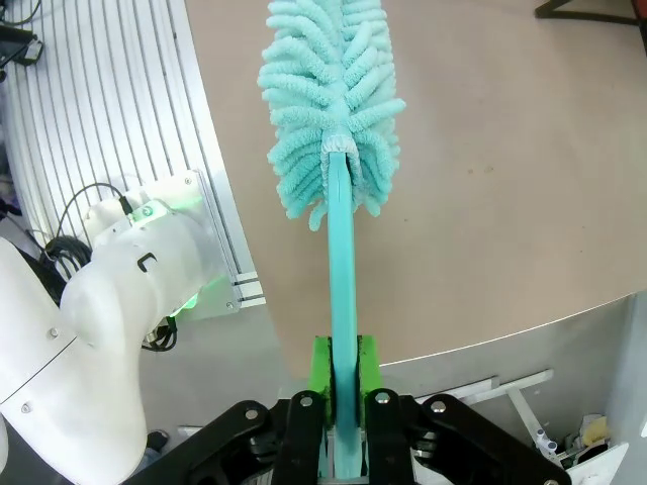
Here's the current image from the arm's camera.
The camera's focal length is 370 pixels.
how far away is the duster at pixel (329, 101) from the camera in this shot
roughly 13.4 cm
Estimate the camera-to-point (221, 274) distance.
roughly 57.6 cm
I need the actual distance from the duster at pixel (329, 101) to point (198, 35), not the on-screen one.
roughly 32.4 cm
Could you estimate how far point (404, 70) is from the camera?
roughly 34.4 cm
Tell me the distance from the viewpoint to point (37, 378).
roughly 22.5 cm
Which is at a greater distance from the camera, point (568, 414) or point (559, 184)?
point (568, 414)
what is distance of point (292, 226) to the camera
roughly 42.0 cm
